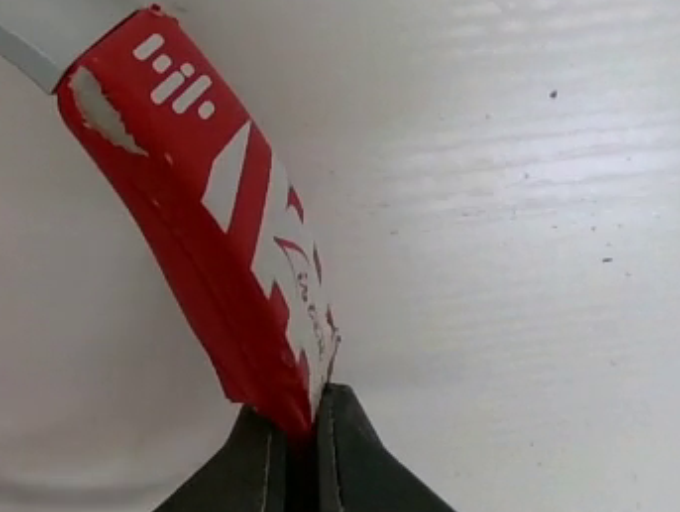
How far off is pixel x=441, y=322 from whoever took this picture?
187 mm
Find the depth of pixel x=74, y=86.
93 mm
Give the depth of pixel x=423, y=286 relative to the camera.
182 mm
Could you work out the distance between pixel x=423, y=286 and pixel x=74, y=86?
107 mm
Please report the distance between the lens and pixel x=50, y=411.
202 mm
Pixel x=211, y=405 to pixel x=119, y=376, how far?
25 mm
